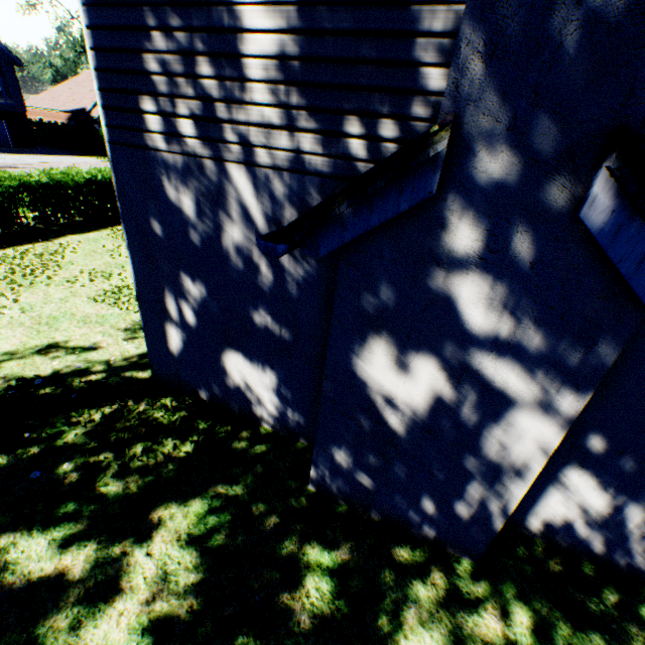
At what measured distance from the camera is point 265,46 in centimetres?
267

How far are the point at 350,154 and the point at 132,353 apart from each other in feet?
17.6

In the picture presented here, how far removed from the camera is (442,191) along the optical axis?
211 centimetres

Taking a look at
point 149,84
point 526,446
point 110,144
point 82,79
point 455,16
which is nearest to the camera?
point 455,16

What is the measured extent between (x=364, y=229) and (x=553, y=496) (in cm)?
355

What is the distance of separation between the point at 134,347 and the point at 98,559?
12.4ft

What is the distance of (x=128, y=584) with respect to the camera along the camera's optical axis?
304 centimetres

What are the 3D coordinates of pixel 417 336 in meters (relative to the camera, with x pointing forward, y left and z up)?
(2.62, -0.77, -0.11)

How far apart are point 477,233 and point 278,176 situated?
1920 millimetres

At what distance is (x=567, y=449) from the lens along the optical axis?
319 cm

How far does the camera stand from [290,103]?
279cm

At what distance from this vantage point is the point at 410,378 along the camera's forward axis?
2.81 meters

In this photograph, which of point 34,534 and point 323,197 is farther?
point 34,534

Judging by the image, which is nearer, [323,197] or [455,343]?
[455,343]

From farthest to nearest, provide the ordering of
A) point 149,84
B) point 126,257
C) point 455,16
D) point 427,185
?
1. point 126,257
2. point 149,84
3. point 455,16
4. point 427,185

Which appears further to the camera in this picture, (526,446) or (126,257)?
(126,257)

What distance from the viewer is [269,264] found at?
3.57 m

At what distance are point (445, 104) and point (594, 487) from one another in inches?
150

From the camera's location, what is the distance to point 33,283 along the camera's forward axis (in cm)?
788

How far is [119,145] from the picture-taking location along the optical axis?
365 centimetres

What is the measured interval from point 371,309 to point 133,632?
11.2ft

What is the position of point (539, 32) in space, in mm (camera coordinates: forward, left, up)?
(1646, -1109, 1479)

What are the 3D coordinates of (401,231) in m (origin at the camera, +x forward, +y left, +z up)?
(2.31, -0.57, 0.65)
